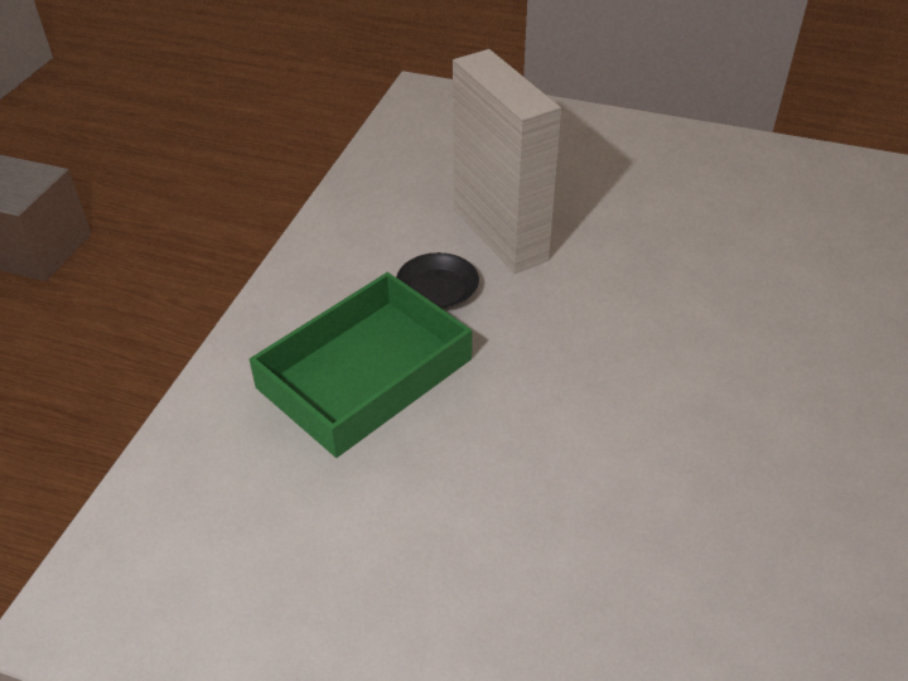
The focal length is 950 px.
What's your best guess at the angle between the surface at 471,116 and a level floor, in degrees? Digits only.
90

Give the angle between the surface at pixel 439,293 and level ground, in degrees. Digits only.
0

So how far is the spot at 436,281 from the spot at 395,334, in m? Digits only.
0.099

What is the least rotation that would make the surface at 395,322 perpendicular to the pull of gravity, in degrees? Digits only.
0

